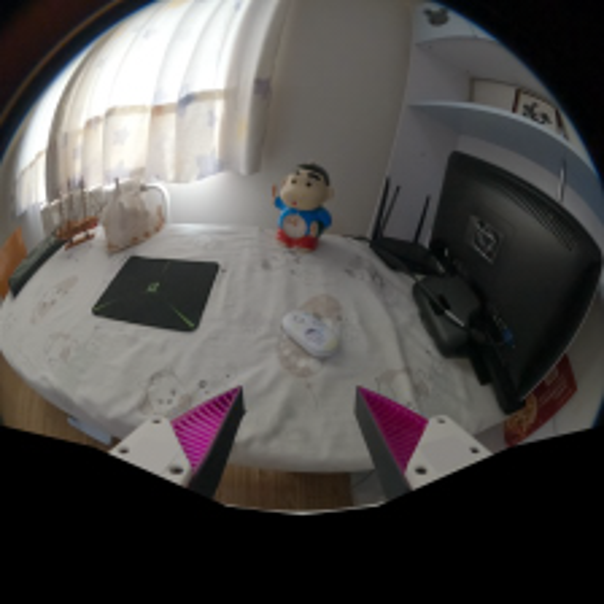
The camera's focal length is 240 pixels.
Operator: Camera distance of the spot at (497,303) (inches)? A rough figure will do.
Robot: 13 in, roughly.
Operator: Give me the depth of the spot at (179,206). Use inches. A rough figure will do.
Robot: It's 32 in away.
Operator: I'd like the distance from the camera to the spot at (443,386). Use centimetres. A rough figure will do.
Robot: Close to 35 cm.
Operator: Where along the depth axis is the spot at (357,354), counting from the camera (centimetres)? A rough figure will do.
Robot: Maybe 38 cm.
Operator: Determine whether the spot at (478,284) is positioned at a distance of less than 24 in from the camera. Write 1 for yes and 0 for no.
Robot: 1
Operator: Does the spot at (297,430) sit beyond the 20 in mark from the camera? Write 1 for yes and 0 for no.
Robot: 0
